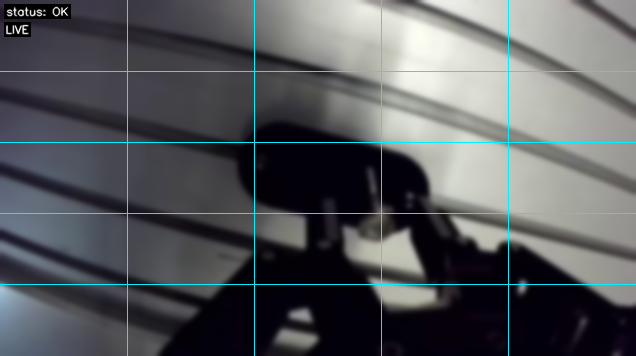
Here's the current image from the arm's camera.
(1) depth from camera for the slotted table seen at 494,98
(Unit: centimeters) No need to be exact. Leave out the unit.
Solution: 21
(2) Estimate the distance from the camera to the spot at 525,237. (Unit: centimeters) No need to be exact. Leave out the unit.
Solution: 24
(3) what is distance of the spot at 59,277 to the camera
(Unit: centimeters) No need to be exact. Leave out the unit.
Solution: 23
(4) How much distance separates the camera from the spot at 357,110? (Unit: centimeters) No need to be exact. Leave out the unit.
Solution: 21
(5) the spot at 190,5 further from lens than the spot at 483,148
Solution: no
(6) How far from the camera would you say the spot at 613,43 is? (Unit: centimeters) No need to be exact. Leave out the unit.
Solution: 21
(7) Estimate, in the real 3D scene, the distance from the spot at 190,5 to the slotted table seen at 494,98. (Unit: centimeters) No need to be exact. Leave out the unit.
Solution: 17
